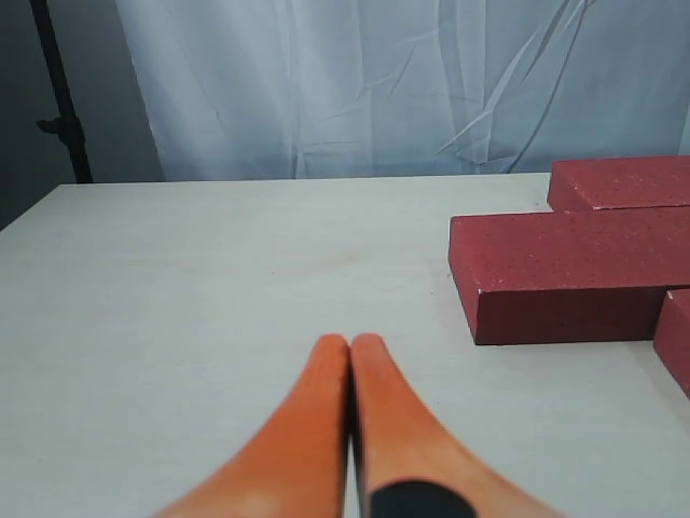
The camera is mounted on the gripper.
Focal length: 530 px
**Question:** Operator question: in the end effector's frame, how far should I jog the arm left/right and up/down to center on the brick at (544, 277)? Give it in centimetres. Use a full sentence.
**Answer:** The in-plane displacement from the gripper axis to the brick at (544, 277) amounts to 15 cm to the right and 9 cm down.

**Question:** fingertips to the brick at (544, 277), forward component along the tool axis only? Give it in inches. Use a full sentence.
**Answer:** Counting only the direction the gripper points, the brick at (544, 277) is ahead of the jaw tips by 10 in.

